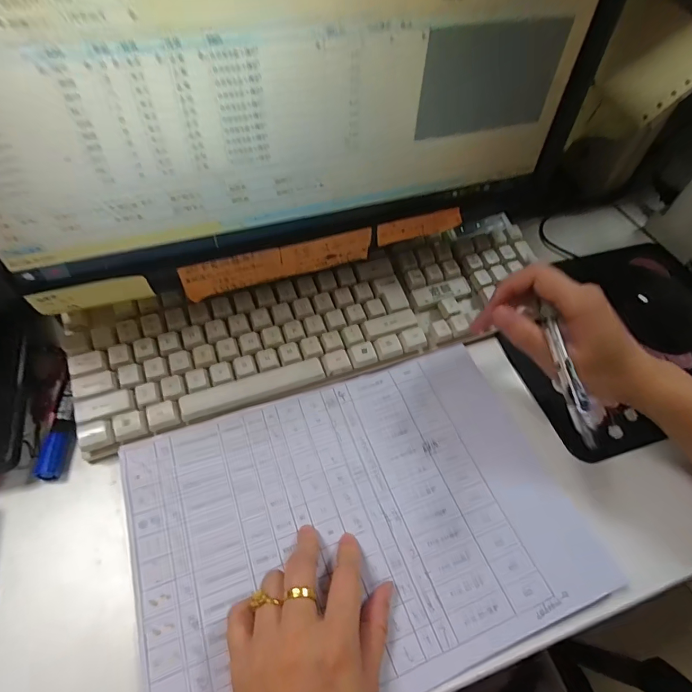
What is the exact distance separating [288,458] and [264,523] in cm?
4.9

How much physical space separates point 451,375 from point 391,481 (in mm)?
107

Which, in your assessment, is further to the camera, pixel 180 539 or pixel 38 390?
pixel 38 390

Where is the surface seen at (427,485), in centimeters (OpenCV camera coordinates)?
(6.2, 10.5, 31.6)

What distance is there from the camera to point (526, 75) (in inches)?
11.58

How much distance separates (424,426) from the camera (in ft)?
1.12

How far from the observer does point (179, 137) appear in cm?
25.0

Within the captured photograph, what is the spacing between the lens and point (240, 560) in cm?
28.4

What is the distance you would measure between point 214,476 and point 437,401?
0.19 metres

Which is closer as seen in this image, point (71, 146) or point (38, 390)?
point (71, 146)

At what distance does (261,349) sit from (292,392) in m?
0.04

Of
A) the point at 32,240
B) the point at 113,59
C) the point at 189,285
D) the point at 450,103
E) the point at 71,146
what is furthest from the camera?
the point at 189,285

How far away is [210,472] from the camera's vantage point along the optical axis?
1.029 feet

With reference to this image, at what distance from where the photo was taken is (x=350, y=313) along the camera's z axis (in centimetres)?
37.2

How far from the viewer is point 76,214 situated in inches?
10.29

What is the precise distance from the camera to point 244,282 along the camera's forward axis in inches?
13.44

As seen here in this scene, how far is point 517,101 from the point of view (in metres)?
0.31

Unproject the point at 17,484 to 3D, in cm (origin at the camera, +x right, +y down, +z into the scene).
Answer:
(-23.9, 10.1, 30.6)

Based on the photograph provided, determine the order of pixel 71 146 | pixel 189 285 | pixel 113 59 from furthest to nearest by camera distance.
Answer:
pixel 189 285
pixel 71 146
pixel 113 59

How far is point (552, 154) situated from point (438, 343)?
18.3 cm

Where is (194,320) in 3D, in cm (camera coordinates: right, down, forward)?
(-12.7, -2.1, 35.0)

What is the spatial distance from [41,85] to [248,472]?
26.2cm

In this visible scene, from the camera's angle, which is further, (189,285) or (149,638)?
(189,285)
